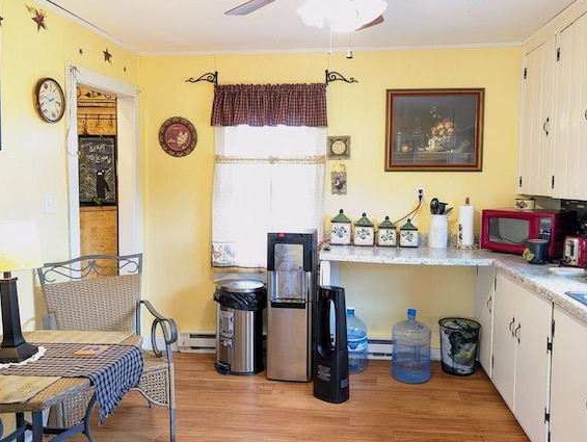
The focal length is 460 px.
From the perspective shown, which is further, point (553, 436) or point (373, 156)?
point (373, 156)

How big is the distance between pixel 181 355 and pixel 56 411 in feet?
4.36

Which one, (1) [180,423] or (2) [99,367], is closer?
(2) [99,367]

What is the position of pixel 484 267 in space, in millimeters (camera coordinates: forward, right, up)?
(3237, 1345, -328)

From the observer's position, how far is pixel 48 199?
270cm

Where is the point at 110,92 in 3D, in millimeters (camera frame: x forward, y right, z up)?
(3321, -1302, 919)

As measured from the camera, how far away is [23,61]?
247 cm

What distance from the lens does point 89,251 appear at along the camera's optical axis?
430cm

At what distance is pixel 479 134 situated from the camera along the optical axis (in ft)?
11.2

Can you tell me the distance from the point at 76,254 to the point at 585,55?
10.3 feet

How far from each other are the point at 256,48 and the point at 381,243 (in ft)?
5.80

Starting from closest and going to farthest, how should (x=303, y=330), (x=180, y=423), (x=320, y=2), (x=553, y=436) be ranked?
(x=320, y=2) → (x=553, y=436) → (x=180, y=423) → (x=303, y=330)

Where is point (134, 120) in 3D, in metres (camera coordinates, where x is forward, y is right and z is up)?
(3.63, -1.24, 0.79)

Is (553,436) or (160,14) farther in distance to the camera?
(160,14)

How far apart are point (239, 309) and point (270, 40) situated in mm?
1937

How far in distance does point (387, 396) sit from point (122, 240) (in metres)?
2.30

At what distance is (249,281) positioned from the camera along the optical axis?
3.46 metres

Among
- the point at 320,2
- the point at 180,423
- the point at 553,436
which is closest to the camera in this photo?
the point at 320,2

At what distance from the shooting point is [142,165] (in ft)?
12.3

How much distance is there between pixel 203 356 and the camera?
147 inches

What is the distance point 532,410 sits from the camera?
2335 millimetres

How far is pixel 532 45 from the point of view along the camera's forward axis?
314 centimetres

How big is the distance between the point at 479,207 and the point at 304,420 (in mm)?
1986
